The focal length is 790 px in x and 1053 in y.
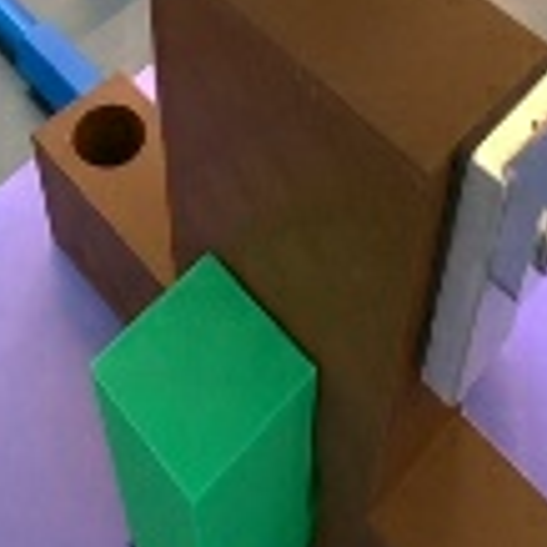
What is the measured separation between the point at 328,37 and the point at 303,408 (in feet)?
0.170

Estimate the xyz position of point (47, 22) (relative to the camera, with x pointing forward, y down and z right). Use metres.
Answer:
(0.371, -0.086, -0.104)

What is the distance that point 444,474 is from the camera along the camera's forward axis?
0.172 metres

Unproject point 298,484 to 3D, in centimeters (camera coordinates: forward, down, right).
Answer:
(16.2, 3.3, 0.5)

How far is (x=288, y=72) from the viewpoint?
12.6 cm

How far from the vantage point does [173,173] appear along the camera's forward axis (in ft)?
0.554

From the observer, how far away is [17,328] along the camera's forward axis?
216 millimetres

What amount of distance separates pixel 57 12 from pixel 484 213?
303 millimetres

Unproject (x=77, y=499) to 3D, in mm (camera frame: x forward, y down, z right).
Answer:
(191, 42, -48)

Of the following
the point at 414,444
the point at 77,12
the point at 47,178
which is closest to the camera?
the point at 414,444

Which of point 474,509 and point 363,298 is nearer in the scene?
point 363,298

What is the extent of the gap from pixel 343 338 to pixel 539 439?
8.3 centimetres

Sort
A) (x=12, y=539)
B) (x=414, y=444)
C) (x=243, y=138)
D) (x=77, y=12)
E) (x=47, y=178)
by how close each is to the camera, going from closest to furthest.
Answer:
(x=243, y=138), (x=414, y=444), (x=12, y=539), (x=47, y=178), (x=77, y=12)

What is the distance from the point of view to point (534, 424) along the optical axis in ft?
0.663

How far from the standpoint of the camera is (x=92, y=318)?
8.57 inches

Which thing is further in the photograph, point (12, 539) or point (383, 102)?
point (12, 539)

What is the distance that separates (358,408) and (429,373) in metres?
0.015

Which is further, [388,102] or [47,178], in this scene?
[47,178]

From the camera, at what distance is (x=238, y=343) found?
14.8 cm

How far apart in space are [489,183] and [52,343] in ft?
0.453

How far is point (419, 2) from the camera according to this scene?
0.131 meters

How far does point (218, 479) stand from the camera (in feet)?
0.438

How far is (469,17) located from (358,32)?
0.018m
